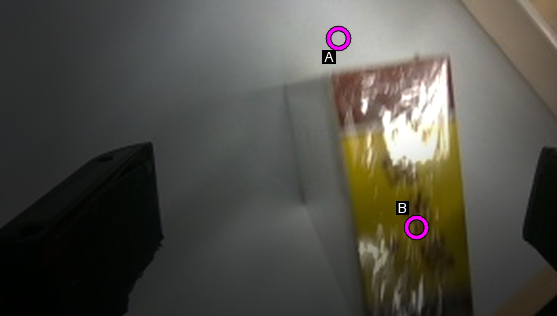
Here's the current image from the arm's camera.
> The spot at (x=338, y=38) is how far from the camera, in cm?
19.4 centimetres.
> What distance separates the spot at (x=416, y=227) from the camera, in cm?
8.5 centimetres.
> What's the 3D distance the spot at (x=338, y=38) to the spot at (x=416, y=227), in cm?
13.0 centimetres.
